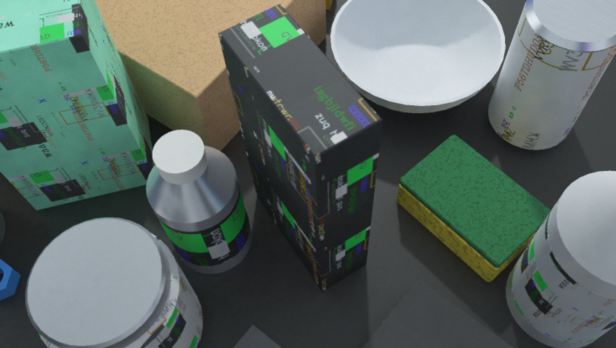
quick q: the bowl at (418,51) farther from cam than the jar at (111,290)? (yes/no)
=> Yes.
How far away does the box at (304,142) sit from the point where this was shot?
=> 0.279 metres.
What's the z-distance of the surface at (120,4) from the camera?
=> 0.474 metres.
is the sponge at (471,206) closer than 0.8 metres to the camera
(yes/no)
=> Yes.
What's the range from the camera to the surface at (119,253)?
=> 0.343 metres.
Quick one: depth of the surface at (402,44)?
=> 0.539 metres.
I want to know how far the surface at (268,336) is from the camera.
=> 0.414 metres.
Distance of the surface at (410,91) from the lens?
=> 0.512 metres.
